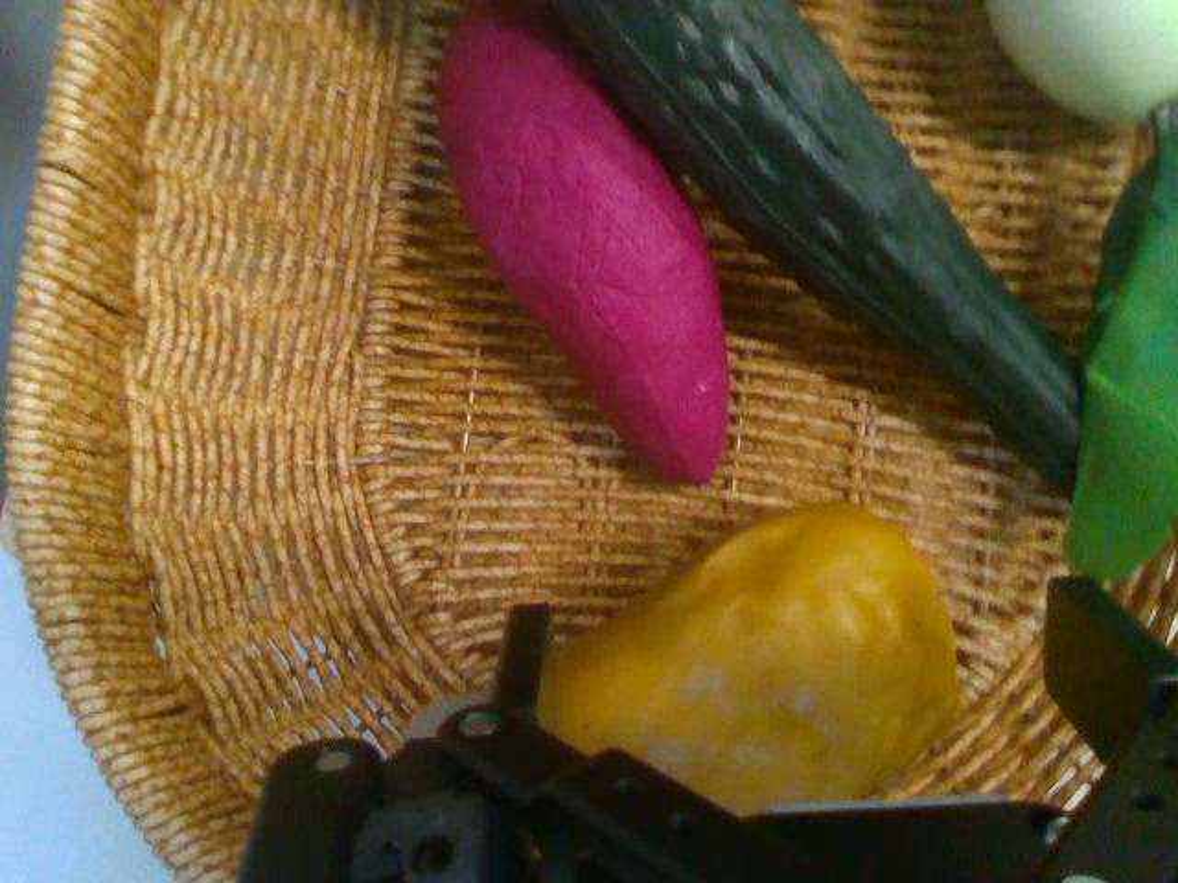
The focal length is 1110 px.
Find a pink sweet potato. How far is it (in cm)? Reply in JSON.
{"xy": [589, 230], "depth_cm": 20.8}
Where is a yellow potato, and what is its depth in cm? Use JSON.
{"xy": [766, 655], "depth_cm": 20.1}
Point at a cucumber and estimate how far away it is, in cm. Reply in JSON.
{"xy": [866, 194], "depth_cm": 20.8}
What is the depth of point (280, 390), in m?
0.25
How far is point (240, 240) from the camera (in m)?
0.24
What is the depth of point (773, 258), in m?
0.22
